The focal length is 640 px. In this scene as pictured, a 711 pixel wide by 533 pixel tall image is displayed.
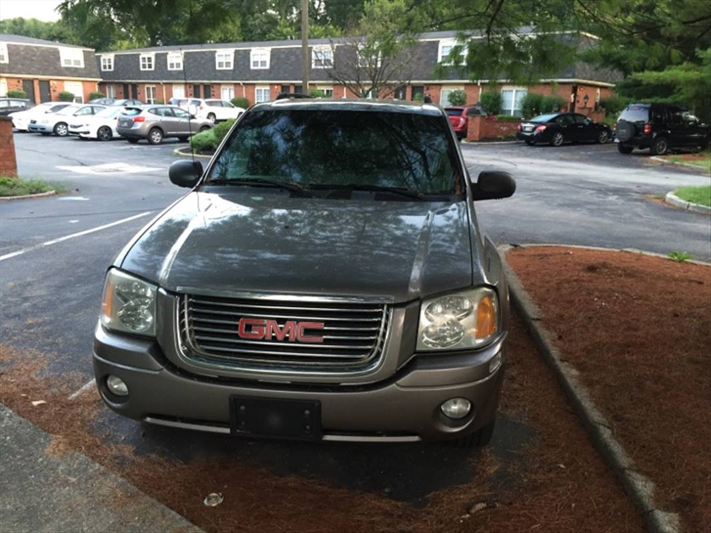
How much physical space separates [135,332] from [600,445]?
246 centimetres

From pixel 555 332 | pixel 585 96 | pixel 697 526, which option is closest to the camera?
pixel 697 526

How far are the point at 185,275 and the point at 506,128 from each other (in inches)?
1226

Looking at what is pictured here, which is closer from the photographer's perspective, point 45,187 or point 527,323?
point 527,323

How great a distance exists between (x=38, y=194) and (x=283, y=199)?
1076 cm

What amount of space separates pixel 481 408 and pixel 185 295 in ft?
4.57

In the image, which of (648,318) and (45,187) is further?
(45,187)

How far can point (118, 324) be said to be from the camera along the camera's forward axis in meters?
2.92

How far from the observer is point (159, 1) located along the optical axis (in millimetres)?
4816

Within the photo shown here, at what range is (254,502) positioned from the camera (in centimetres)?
298

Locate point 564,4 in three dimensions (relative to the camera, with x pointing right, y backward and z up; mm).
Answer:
(2025, -6156, 2536)

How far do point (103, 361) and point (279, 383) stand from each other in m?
0.84

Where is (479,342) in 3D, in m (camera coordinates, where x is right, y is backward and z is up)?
(0.55, -2.83, -0.34)

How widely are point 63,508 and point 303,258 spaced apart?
159cm

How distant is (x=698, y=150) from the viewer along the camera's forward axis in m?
25.0

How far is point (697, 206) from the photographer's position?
1202cm

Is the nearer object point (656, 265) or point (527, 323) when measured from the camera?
point (527, 323)

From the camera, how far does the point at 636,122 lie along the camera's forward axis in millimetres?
23938

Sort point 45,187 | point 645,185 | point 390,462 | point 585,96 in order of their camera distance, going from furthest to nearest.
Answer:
point 585,96
point 645,185
point 45,187
point 390,462

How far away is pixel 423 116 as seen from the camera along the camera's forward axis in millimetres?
4516

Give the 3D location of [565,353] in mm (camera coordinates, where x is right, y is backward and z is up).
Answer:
(1488, -4508, -617)

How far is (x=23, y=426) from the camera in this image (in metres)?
3.62

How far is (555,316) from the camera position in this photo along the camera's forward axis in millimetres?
5250
